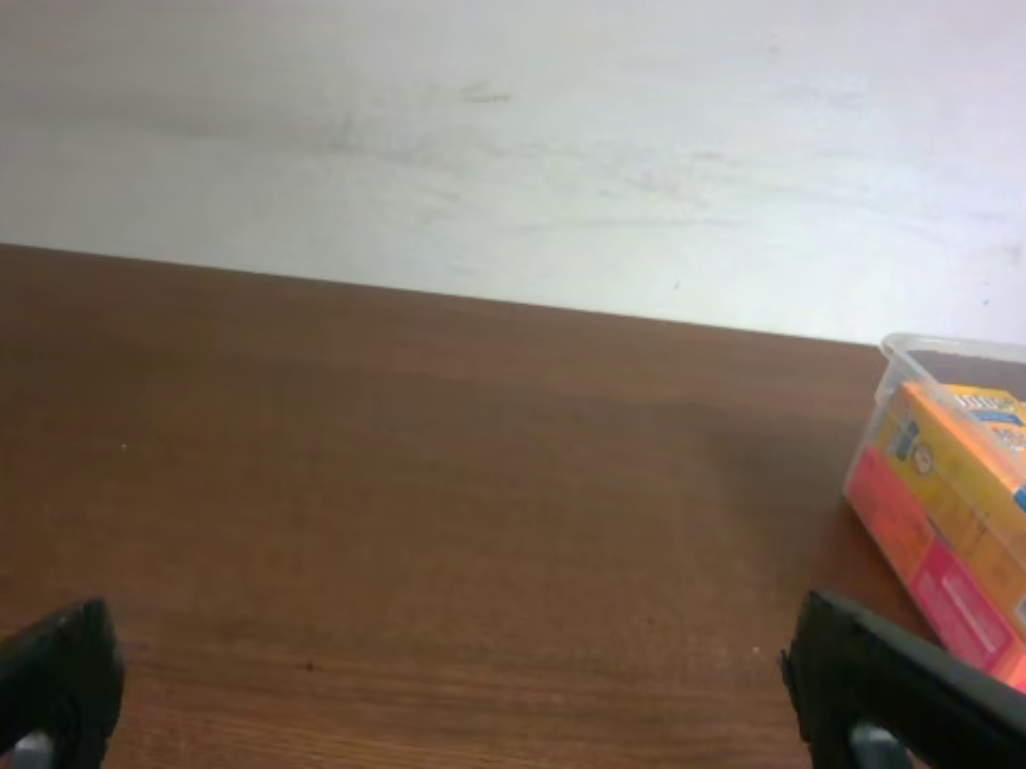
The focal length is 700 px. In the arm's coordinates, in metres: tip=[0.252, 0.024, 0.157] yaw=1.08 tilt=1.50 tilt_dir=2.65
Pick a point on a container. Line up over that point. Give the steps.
Container: at (1003, 522)
Spot straight below the gripper: below the image
Error right in the image ≈ 0.244 m
Error up in the image ≈ 0.163 m
Image right, in the arm's axes = (cos(yaw), sin(yaw)) = (cos(1.08), sin(1.08)) = (0.471, 0.882)
Image up, in the arm's axes = (-sin(yaw), cos(yaw)) = (-0.882, 0.471)
Move = error right × image right + error up × image up = 0.244 × (0.471, 0.882) + 0.163 × (-0.882, 0.471) = (-0.029, 0.292) m
Goal = tip + move = (0.252, 0.024) + (-0.029, 0.292) = (0.223, 0.316) m
Distance to move = √((-0.029)² + 0.292²) = 0.293 m
Lined up before moving (within 0.02 m)? 0.293 ≥ 0.02, so no
